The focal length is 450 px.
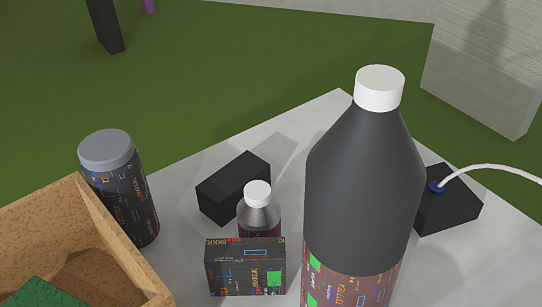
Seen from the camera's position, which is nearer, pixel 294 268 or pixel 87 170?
pixel 87 170

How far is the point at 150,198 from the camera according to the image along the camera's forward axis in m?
0.542

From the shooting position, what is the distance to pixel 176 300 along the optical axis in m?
0.515

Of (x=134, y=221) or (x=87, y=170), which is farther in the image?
(x=134, y=221)

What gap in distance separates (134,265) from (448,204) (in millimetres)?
378

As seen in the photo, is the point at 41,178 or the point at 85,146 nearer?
the point at 85,146

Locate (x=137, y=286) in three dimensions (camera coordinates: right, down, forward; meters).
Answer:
(-0.149, 0.148, 0.503)

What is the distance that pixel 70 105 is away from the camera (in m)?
2.369

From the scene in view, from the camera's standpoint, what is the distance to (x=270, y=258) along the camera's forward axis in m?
0.469

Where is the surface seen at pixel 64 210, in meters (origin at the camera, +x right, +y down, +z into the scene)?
(-0.231, 0.063, 0.508)

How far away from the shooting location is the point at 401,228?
0.325 metres

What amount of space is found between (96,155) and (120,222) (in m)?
0.094

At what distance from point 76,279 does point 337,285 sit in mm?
330

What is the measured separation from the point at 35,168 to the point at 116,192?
177.6 cm

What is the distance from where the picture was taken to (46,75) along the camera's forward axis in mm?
2586

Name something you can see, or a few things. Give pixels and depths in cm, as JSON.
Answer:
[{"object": "bottle", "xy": [360, 198], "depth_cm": 30.2}, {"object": "box", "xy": [245, 266], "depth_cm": 47.6}, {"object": "jar", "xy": [120, 183], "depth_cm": 48.3}]

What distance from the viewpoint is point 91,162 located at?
463 mm

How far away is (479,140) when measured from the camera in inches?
82.67
